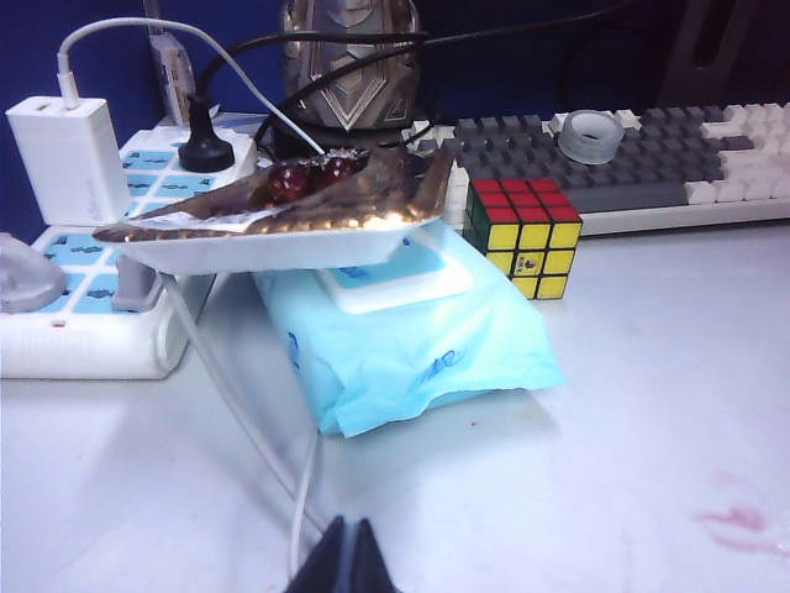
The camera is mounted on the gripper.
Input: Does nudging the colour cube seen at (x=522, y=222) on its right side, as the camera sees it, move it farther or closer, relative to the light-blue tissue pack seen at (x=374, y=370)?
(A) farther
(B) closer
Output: B
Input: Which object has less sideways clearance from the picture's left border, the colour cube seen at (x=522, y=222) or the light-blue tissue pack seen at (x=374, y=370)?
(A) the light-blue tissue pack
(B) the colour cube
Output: A
